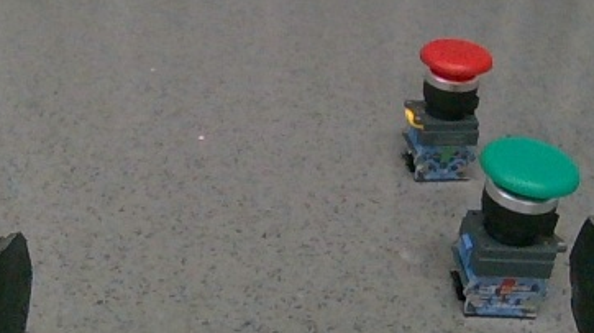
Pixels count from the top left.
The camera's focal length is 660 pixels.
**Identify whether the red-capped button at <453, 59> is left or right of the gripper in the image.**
right

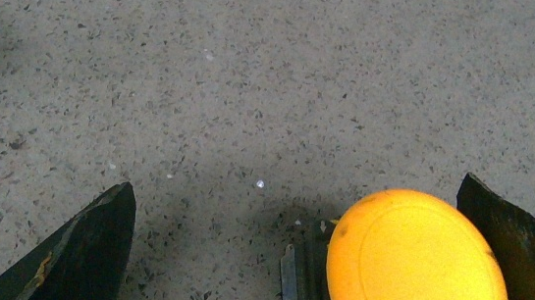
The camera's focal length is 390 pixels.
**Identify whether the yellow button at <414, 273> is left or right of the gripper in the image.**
right

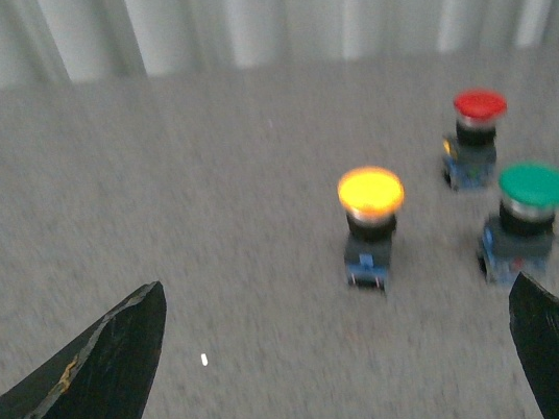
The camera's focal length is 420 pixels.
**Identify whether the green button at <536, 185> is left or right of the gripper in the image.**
right

